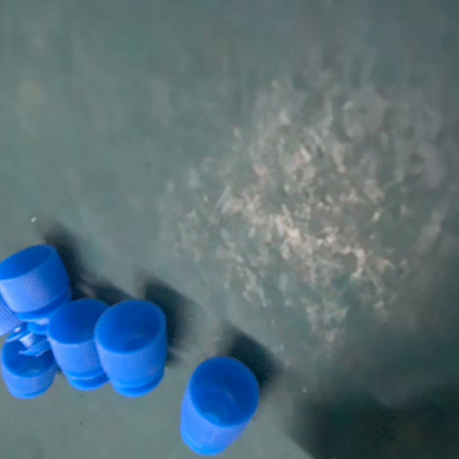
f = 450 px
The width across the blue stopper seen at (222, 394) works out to 1.5 cm.
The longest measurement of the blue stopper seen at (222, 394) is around 2.1 cm.
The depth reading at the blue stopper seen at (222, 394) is 9.4 cm.
